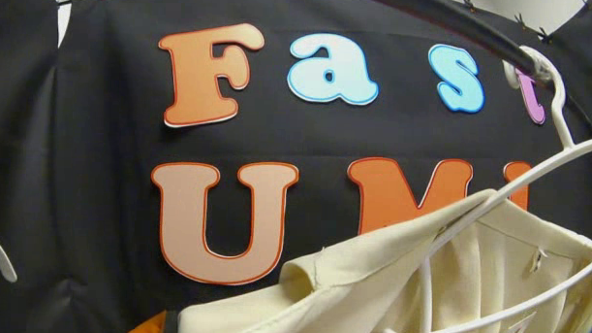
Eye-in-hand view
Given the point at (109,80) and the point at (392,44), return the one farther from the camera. The farther one is the point at (392,44).
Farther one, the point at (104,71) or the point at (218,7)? Probably the point at (218,7).
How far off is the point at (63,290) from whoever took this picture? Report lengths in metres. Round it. Around 0.51 meters.
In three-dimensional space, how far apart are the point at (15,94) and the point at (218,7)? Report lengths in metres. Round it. It's about 0.65 meters.
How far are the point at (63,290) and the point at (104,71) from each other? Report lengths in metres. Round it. Looks like 0.68 meters.
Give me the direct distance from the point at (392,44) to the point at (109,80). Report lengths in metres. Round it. Looks like 0.82 meters.
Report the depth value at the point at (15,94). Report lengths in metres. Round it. That's 0.46 meters.
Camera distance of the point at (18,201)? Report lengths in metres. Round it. Approximately 0.45 meters.
